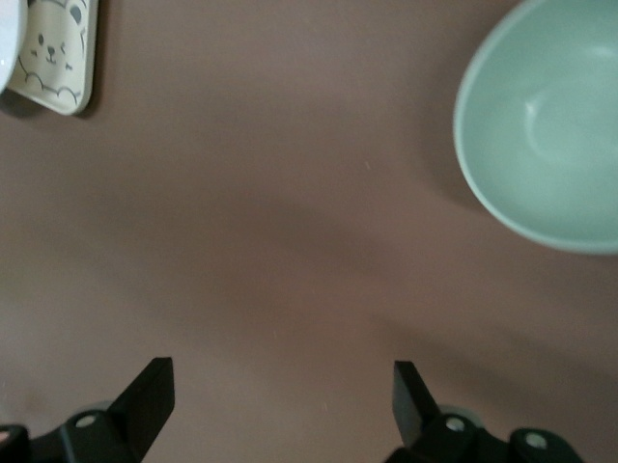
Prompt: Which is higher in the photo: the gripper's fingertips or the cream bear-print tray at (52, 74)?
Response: The cream bear-print tray at (52, 74) is higher in the photo.

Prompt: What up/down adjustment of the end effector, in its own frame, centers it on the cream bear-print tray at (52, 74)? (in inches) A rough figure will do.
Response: It's 8 in up.

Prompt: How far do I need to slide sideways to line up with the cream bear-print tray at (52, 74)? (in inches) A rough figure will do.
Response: It comes to 10 in to the left.

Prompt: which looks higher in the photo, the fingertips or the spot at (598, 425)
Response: In the photo, the fingertips appear higher than the spot at (598, 425).

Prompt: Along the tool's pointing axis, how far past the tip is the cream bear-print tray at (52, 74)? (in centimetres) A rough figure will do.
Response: 24 cm along the approach axis.

